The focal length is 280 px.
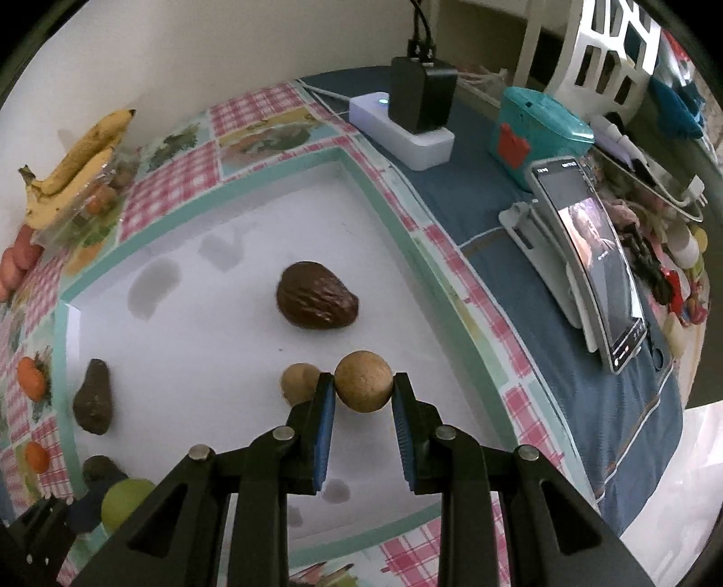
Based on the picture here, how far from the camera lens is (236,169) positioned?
207 millimetres

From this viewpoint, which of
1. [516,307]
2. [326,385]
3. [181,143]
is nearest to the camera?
[326,385]

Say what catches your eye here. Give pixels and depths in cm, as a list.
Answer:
- phone [592, 267]: 13.5 cm
- tan round fruit [363, 382]: 11.1 cm

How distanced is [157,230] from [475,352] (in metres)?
0.230

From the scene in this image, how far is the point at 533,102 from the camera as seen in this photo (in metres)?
0.147

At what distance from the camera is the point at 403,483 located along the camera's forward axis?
124 millimetres

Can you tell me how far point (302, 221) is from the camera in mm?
184

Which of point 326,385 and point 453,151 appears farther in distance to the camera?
point 453,151

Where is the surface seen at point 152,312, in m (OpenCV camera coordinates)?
(-0.152, 0.001, 0.161)

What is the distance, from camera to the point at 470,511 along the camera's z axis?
0.048m

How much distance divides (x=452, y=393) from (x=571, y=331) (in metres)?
0.104

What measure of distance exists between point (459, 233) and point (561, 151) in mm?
123

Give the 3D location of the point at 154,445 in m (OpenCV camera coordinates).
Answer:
(-0.133, 0.087, 0.127)

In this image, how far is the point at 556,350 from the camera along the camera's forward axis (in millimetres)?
150

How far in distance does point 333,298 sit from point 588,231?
17.8 cm

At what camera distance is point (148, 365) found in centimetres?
14.6

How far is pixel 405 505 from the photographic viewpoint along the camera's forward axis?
0.392 feet

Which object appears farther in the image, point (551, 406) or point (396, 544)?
point (551, 406)
